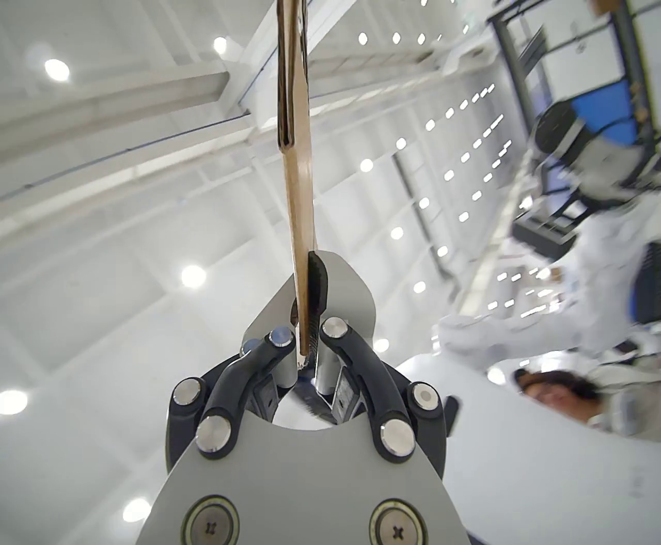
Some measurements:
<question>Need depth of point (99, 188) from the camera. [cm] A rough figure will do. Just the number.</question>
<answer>289</answer>
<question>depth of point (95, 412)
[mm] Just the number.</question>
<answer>2869</answer>
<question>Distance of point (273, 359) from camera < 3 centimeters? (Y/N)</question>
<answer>N</answer>
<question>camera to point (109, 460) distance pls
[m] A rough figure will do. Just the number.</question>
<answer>2.87</answer>
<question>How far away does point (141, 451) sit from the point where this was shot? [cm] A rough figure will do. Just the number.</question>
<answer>302</answer>
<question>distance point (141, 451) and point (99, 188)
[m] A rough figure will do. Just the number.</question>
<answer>3.29</answer>
